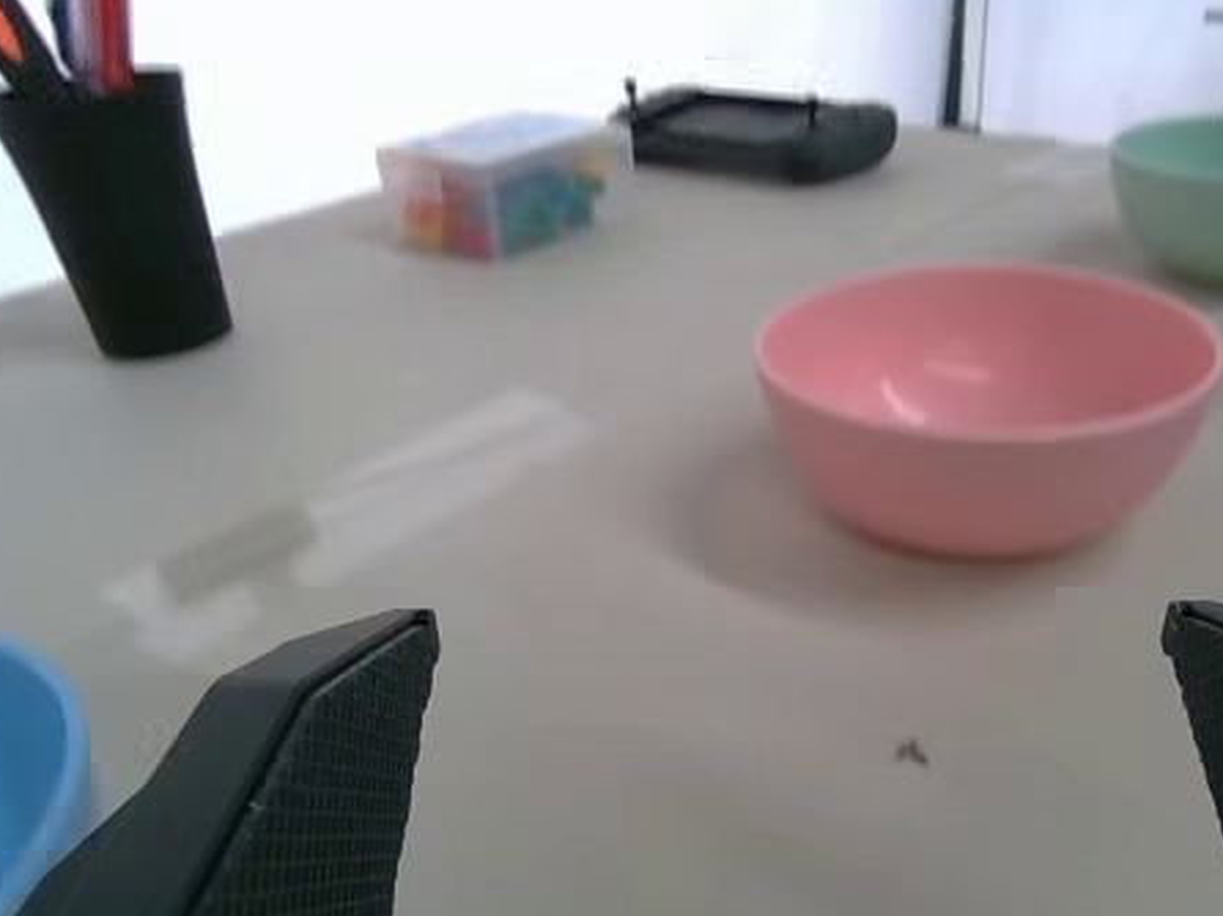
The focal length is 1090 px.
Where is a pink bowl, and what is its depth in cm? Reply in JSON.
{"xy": [963, 407], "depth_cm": 38.4}
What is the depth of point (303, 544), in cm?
37.3
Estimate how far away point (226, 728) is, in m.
0.073
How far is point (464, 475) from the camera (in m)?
0.405
